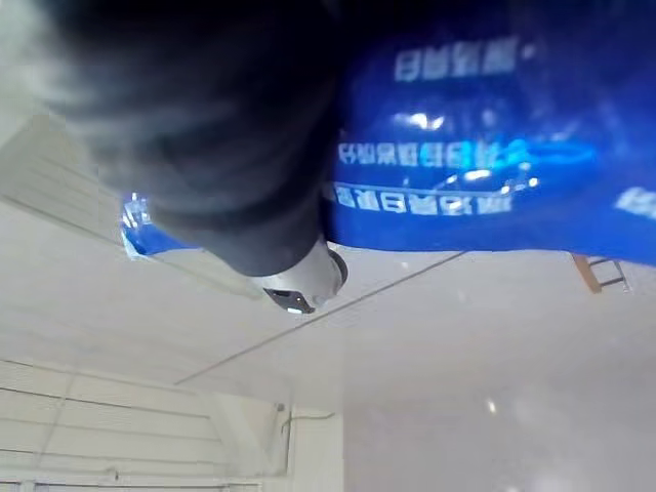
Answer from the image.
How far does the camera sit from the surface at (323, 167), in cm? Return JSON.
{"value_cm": 7.0}
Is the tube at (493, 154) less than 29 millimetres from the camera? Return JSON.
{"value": false}
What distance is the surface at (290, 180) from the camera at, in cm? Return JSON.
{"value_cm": 6.5}
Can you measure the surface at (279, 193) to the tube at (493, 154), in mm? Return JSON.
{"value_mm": 41}
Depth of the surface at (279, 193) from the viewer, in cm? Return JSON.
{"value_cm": 6.5}
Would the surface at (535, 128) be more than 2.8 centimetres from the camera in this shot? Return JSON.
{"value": true}
